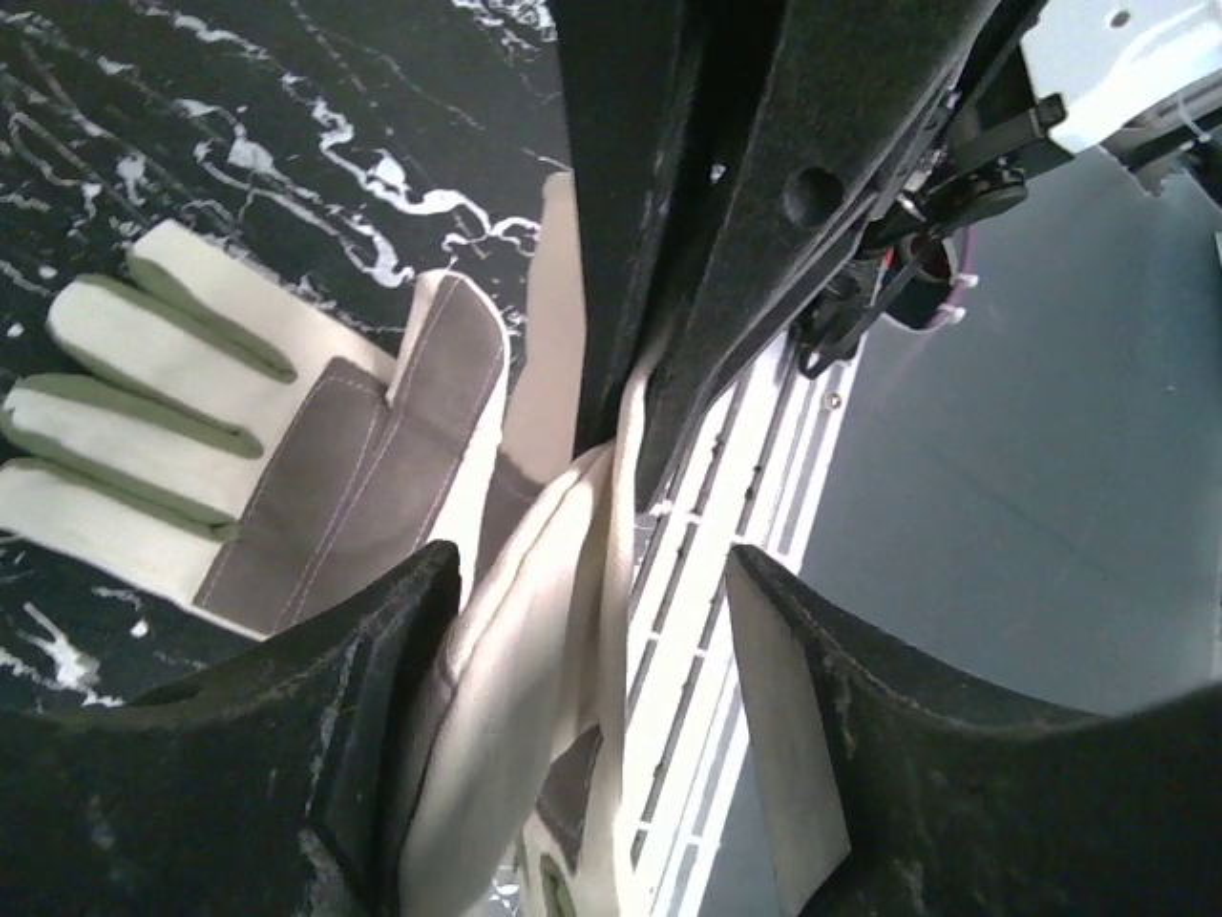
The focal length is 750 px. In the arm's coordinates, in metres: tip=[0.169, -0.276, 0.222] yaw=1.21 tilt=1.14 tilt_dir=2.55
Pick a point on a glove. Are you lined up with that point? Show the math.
Glove: pixel (249, 463)
Where the gripper would land if it went straight down: (592, 559)
Offset right in the image ≈ -0.062 m
Offset up in the image ≈ 0.051 m
Image right, in the arm's axes = (cos(yaw), sin(yaw)) = (cos(1.21), sin(1.21)) = (0.353, 0.936)
Image up, in the arm's axes = (-sin(yaw), cos(yaw)) = (-0.936, 0.353)
Move = offset right × image right + offset up × image up = -0.062 × (0.353, 0.936) + 0.051 × (-0.936, 0.353) = (-0.070, -0.040) m
Goal = tip + move = (0.169, -0.276) + (-0.070, -0.040) = (0.099, -0.316) m
Length of the move = √((-0.070)² + (-0.040)²) = 0.081 m
Lined up (within 0.02 m)? 0.081 ≥ 0.02, so no
